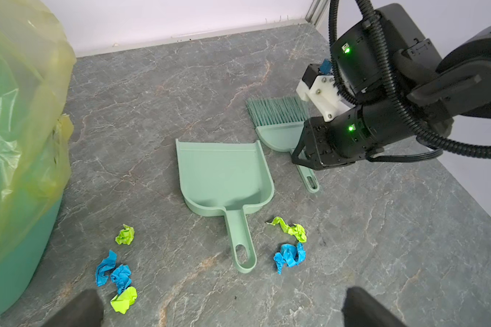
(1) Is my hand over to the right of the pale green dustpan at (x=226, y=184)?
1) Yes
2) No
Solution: 2)
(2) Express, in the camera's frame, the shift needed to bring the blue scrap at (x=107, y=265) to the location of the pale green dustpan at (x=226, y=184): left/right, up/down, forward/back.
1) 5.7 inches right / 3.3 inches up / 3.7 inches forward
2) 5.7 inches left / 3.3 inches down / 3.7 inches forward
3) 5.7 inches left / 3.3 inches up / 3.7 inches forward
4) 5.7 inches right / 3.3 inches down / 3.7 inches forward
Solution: 1)
